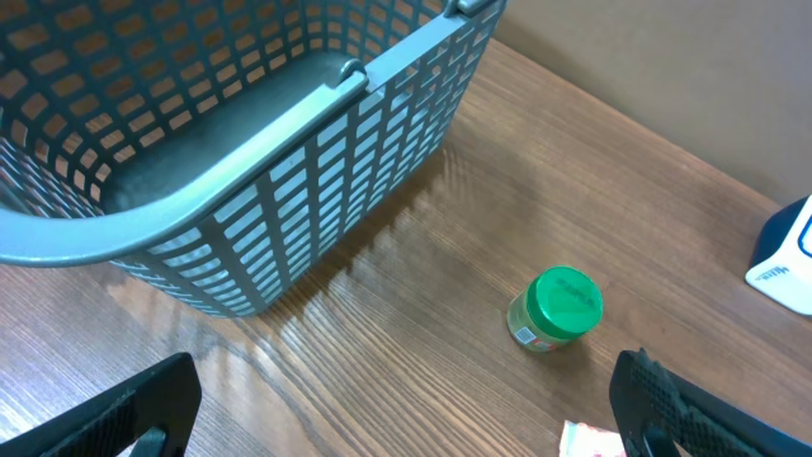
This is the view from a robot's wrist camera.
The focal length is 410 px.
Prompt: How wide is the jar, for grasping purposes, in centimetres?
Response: around 6.2 cm

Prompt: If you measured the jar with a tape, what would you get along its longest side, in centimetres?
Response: around 9.5 cm

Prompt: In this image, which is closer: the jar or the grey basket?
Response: the jar

